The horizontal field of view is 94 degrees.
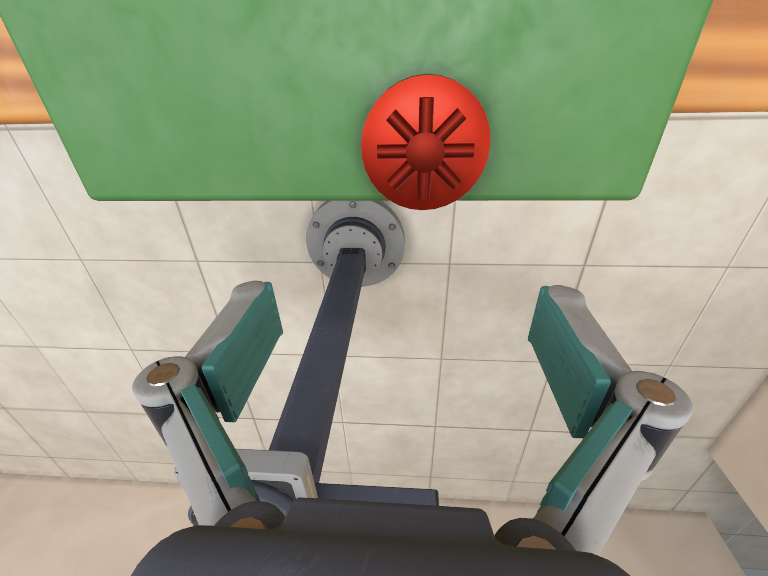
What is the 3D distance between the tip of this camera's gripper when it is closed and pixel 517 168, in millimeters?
204

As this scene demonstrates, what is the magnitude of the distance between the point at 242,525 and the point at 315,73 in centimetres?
27.6

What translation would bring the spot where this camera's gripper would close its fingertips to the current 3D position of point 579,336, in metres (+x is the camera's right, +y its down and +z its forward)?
(0.049, 0.006, -0.034)

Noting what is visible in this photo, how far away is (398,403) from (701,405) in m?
1.439

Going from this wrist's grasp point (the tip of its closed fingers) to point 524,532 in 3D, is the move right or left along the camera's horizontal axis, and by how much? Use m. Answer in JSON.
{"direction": "right", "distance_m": 0.017}

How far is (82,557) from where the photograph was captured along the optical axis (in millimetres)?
2095

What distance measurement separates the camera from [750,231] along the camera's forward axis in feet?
4.007

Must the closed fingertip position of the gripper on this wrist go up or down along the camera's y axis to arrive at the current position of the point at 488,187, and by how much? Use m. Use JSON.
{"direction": "up", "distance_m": 0.090}

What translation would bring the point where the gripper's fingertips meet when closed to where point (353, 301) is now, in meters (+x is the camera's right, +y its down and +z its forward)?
(-0.092, 0.030, 0.862)

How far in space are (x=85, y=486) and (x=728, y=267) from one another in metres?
3.762

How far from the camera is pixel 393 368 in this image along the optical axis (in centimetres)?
170.0

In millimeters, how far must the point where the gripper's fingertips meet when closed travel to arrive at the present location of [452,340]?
1490

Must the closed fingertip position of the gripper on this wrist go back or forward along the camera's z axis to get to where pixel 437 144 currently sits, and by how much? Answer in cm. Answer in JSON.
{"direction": "forward", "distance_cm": 11.7}

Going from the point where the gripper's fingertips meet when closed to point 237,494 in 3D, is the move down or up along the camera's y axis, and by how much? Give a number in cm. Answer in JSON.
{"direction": "down", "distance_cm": 3.5}

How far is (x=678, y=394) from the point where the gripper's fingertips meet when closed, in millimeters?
83

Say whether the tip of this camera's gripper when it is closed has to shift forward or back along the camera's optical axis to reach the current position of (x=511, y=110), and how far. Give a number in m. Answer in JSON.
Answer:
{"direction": "forward", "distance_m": 0.125}

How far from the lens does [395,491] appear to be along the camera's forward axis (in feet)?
1.614

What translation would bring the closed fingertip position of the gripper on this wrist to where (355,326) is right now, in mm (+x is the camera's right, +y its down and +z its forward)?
(-132, 161, 1436)

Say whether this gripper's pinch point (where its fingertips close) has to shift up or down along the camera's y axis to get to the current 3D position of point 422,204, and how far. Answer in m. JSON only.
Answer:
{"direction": "up", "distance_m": 0.076}

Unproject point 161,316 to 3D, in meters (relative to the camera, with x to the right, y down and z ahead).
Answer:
(-1.003, 0.128, 1.615)
